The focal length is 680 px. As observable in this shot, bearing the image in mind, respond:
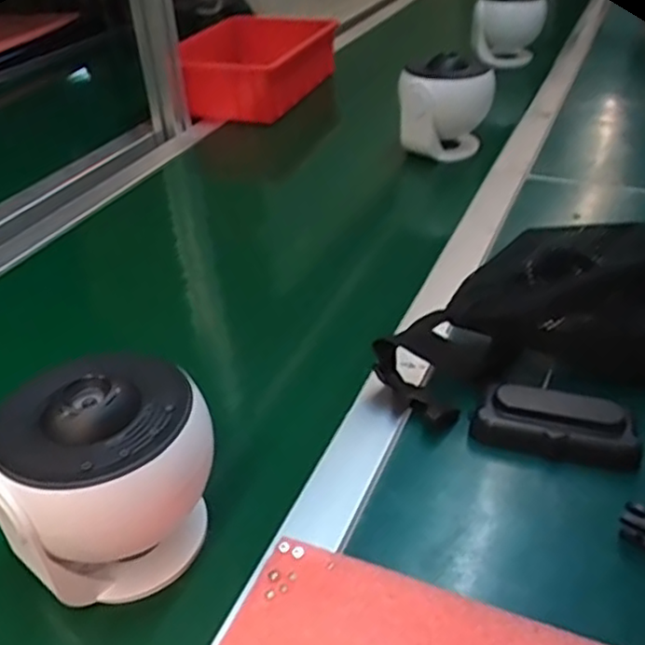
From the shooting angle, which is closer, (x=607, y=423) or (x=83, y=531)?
(x=83, y=531)

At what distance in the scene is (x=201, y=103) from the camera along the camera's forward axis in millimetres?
1049

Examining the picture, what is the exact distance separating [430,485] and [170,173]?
740 millimetres

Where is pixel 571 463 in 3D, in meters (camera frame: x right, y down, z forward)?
(0.163, 0.092, 0.443)

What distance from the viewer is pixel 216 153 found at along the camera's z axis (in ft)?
3.610

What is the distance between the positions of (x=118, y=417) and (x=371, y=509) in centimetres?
16.7

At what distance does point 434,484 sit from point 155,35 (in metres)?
0.748

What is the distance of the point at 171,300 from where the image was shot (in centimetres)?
120.9

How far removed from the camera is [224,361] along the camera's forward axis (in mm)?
1236

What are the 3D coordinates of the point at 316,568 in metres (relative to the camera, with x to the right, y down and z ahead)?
(-0.003, 0.137, 0.378)

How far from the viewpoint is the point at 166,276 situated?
1183mm

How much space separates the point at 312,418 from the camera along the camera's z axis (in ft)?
4.239

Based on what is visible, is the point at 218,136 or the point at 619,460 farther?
the point at 218,136

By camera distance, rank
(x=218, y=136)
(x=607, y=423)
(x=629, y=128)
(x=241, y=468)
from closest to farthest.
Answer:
(x=607, y=423) → (x=218, y=136) → (x=241, y=468) → (x=629, y=128)

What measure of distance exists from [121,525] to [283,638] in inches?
4.00

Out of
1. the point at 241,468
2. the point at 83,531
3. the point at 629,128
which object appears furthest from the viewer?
the point at 629,128

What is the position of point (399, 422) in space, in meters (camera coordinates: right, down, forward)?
(0.055, 0.072, 0.484)

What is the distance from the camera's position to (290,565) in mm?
380

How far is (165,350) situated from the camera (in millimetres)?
1294

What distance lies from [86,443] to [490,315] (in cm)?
30.1

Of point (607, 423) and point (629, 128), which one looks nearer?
point (607, 423)

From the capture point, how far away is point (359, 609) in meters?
0.356
